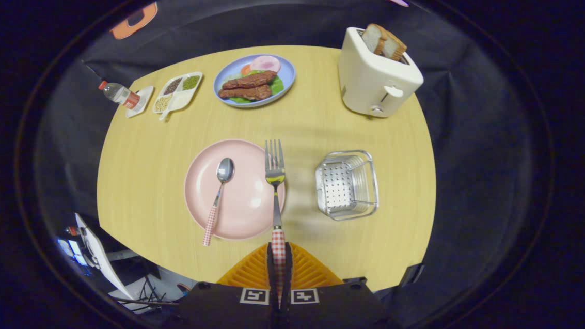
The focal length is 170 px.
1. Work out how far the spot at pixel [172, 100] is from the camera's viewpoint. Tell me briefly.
The depth of the spot at pixel [172, 100] is 0.340 meters.
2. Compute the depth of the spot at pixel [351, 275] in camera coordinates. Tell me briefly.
Along the camera's viewing axis, the spot at pixel [351, 275] is 0.255 meters out.
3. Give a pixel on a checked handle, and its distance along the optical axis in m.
[211, 221], 0.263 meters
